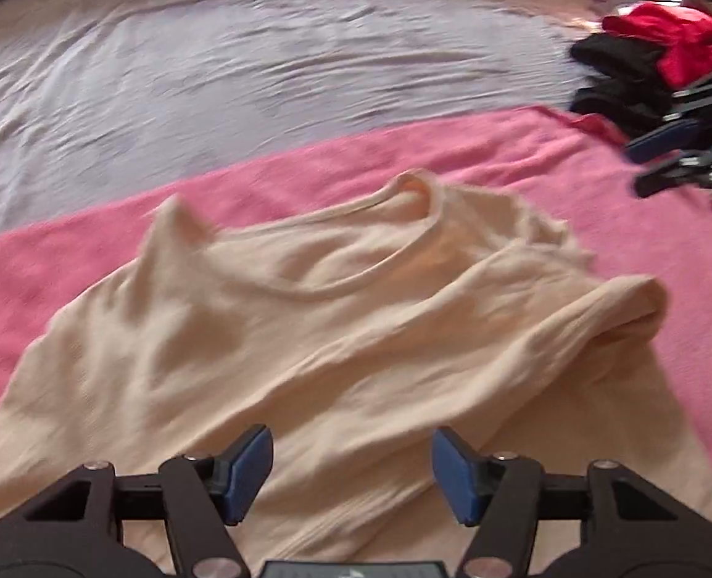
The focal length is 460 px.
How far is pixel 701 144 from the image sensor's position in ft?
0.82

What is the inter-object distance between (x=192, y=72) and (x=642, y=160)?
1.283ft

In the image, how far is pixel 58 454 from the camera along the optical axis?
18.4 cm

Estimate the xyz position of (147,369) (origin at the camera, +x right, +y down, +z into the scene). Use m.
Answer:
(-0.108, 0.040, 0.220)

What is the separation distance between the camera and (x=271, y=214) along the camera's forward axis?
0.30 metres

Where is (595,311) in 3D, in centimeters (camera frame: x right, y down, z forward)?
(14.1, 1.1, 24.6)

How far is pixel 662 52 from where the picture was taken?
0.47 m

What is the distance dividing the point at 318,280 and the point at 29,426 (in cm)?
18.9

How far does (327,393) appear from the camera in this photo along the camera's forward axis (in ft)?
0.74

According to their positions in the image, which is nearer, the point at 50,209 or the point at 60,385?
the point at 60,385

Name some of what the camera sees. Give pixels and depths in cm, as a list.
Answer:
- beige shirt (292, 327): 25.3 cm

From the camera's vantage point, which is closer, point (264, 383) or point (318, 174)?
point (264, 383)

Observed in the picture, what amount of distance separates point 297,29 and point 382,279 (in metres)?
0.34

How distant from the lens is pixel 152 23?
42.6cm

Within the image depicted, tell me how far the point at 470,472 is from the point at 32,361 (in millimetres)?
227

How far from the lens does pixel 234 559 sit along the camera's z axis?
59 millimetres

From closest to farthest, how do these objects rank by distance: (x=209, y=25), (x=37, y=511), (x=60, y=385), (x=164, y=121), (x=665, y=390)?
(x=37, y=511)
(x=60, y=385)
(x=665, y=390)
(x=164, y=121)
(x=209, y=25)

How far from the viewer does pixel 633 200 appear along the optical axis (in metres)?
0.41
